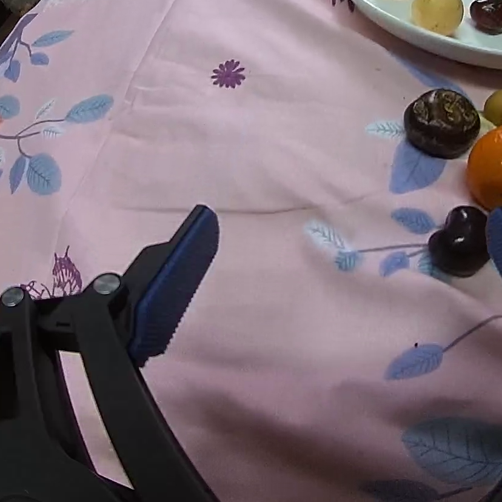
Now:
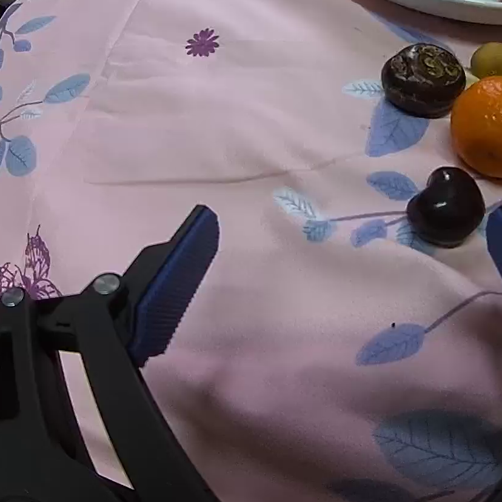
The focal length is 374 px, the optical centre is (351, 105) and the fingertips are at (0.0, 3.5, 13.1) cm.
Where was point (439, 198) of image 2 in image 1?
[458, 234]
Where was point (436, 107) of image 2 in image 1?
[453, 149]
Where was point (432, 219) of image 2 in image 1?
[450, 252]
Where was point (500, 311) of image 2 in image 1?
out of view
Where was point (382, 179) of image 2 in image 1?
[405, 215]
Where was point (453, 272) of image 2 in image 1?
[468, 298]
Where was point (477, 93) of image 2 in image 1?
[494, 141]
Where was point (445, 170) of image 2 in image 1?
[462, 208]
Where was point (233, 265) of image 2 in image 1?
[267, 290]
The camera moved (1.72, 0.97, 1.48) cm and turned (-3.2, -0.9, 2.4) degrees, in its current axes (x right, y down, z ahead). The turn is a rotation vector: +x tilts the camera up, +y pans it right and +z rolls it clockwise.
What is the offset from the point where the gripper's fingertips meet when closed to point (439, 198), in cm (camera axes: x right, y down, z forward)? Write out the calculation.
In image 1: (458, 234)
Lens distortion: too large to triangulate
Depth ≈ 14.0 cm
Right of the camera ≈ 3.5 cm
Down from the camera ≈ 3.6 cm
Offset = (right, down, depth) − fingertips = (3.5, 3.6, 14.0) − (0.0, 3.5, 13.1) = (3.5, 0.1, 0.9) cm
Between the fingers? maybe
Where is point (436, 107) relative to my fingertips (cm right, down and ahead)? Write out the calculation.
In image 1: (453, 149)
Lens distortion: too large to triangulate
Depth ≈ 18.5 cm
Right of the camera = (x − centre x) × depth / focal length = (436 − 351) × 18.5 / 374 = 4.2 cm
Down from the camera = (y − centre y) × depth / focal length = (107 − 105) × 18.5 / 374 = 0.1 cm
Offset = (right, down, depth) − fingertips = (4.2, 0.1, 18.5) − (0.0, 3.5, 13.1) = (4.2, -3.4, 5.4) cm
Between the fingers? no
